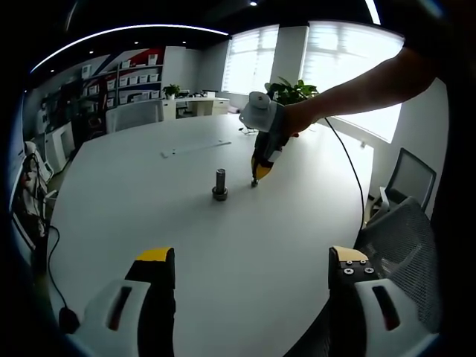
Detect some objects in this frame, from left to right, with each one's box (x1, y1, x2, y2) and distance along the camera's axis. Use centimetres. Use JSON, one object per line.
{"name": "white desk", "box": [51, 115, 361, 357], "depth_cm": 22.5}
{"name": "green potted plant", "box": [163, 84, 180, 100], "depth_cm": 245.3}
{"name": "green potted plant", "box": [265, 77, 318, 105], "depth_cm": 79.4}

